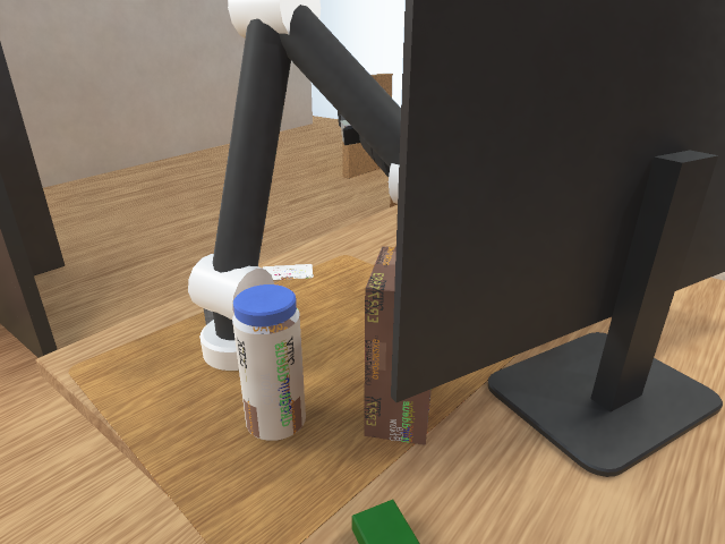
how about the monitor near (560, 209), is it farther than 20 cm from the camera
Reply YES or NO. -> YES.
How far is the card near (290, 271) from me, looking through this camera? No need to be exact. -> It's roughly 86 cm from the lens.
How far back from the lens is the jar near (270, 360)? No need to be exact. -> It's roughly 46 cm from the lens.
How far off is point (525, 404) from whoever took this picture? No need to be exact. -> Estimated at 54 cm.
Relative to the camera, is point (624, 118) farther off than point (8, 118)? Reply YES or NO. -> NO.
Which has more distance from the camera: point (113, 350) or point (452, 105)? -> Point (113, 350) is deeper.
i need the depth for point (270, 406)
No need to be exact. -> The depth is 48 cm.
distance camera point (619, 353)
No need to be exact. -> Close to 51 cm.
